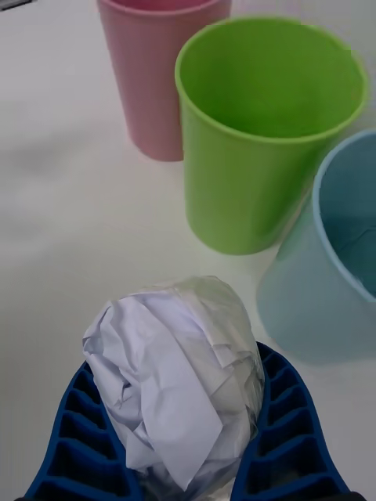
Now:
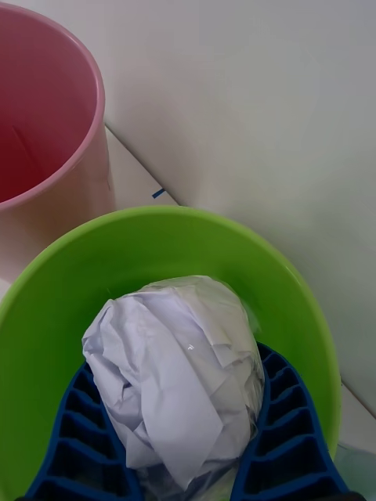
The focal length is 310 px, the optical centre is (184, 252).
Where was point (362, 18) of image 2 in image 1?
out of view
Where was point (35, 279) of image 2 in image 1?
[202, 42]
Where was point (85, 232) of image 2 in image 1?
[228, 25]
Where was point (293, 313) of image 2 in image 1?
[341, 80]
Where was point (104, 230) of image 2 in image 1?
[236, 29]
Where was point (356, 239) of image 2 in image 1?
out of view
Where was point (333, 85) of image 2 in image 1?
out of view
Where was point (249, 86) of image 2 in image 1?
out of view
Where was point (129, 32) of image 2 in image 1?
out of view
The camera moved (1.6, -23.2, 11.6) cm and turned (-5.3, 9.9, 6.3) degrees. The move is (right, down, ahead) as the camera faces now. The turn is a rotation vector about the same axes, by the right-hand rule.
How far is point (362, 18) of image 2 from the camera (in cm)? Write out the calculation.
Match in image 1: out of view, so can't triangulate
Estimated depth ~ 14.6 cm
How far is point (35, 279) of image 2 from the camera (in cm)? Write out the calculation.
Match in image 1: (202, 42)
Lens distortion: too large to triangulate
Estimated depth ~ 14.5 cm
